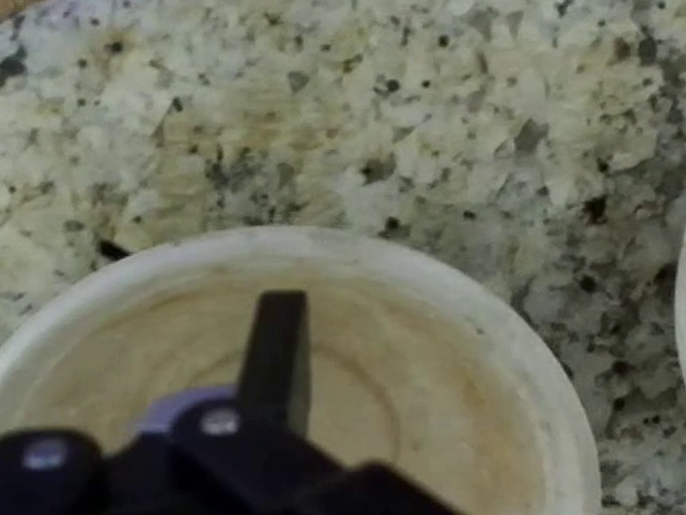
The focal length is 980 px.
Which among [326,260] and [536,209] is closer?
[326,260]

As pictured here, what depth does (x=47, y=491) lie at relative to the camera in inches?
4.06

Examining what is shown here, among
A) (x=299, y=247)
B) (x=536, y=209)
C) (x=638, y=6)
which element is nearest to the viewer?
(x=299, y=247)

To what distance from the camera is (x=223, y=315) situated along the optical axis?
345mm

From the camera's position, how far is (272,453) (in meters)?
0.111

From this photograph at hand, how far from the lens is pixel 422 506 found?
0.093 meters

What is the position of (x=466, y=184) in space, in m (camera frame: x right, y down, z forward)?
(0.043, -0.025, 0.340)

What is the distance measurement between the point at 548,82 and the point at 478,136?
0.097ft

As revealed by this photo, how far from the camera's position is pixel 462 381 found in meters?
0.345

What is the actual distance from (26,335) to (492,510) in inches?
6.93

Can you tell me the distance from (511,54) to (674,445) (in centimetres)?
16.9

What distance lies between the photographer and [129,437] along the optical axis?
361 millimetres

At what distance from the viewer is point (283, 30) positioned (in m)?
0.320

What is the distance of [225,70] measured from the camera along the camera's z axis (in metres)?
0.323

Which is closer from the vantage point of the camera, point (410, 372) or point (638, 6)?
point (638, 6)

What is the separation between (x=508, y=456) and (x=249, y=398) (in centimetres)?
23.1

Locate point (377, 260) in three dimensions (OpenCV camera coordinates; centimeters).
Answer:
(1.0, 0.1, 28.4)

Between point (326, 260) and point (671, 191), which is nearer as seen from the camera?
point (326, 260)

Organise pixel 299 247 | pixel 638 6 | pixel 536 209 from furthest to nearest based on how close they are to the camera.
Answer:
1. pixel 536 209
2. pixel 638 6
3. pixel 299 247

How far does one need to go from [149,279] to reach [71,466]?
0.176 m

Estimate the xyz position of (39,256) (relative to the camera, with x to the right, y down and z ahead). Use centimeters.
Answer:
(-10.3, 0.0, 34.0)

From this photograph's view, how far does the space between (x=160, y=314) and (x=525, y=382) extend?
0.122m

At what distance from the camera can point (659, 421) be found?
0.377m
